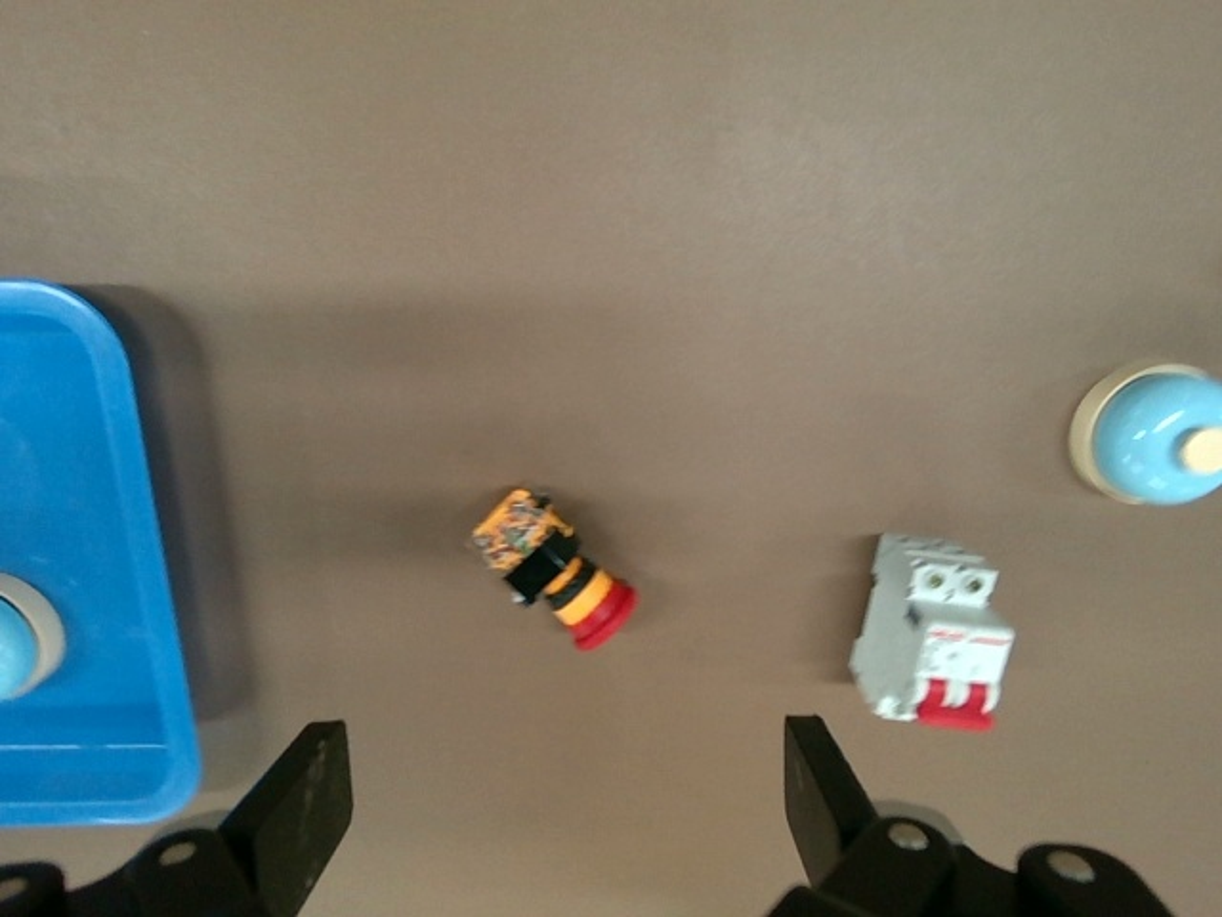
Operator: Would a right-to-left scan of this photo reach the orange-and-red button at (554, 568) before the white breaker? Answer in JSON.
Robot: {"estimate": "no"}
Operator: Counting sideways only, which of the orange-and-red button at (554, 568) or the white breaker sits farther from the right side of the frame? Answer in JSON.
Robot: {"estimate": "the orange-and-red button"}
